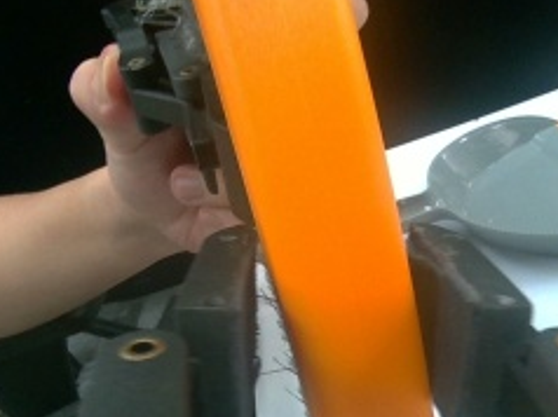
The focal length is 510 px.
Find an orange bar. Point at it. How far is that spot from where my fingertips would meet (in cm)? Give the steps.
Where the fingertips would meet: at (334, 301), depth ~ 11.2 cm
Orange bar: at (280, 33), depth ~ 7.4 cm
Forward = object depth - fingertip depth = 7.4 - 11.2 = -3.8 cm
Right of the fingertips ~ -1.1 cm
Down from the fingertips ~ -4.1 cm
Total distance = sqrt(forward**2 + right**2 + down**2) = sqrt((-3.8)**2 + (-1.1)**2 + (-4.1)**2) = 5.7 cm
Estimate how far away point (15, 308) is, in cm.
37.5
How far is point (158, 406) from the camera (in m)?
0.060
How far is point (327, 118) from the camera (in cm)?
7.9
